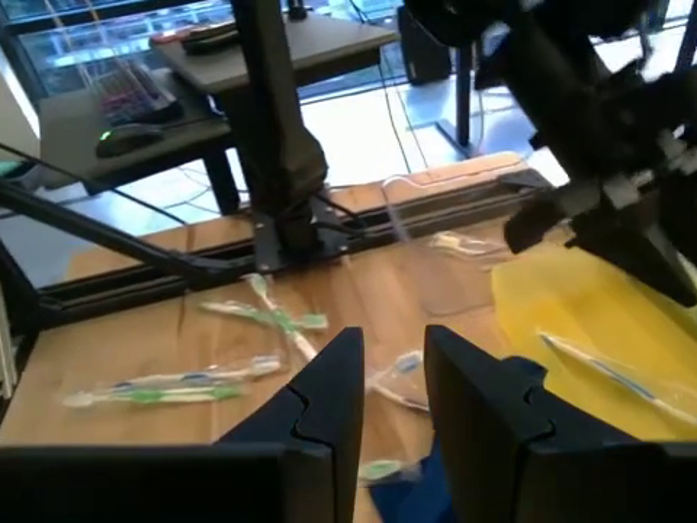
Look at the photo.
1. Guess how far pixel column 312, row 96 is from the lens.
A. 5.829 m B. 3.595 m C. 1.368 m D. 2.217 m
B.
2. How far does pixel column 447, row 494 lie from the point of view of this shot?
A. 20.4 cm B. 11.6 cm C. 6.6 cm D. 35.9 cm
D.
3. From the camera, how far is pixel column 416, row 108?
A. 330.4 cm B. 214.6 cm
A.
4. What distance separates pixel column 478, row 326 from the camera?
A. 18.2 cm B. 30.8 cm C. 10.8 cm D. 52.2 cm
D.
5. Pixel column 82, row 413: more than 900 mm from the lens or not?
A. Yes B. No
B.
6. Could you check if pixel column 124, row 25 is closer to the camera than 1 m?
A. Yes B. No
B.
